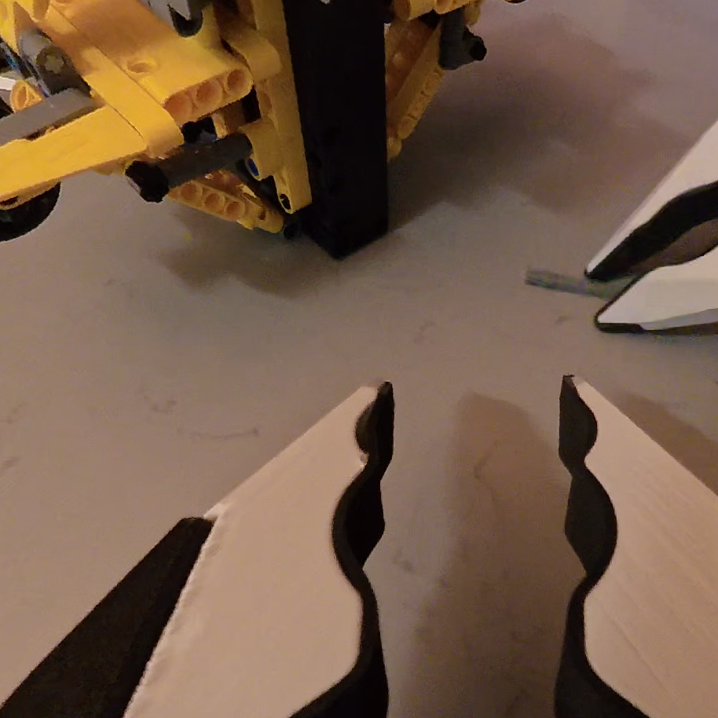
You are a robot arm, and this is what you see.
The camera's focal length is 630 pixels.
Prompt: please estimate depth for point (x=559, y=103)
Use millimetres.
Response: 278 mm.

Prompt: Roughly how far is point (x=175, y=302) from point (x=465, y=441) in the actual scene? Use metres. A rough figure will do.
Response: 0.10 m.

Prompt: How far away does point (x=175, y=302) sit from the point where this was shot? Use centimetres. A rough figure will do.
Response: 22 cm.

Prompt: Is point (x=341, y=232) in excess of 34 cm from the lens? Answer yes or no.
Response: No.

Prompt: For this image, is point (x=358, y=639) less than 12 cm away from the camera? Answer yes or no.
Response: Yes.

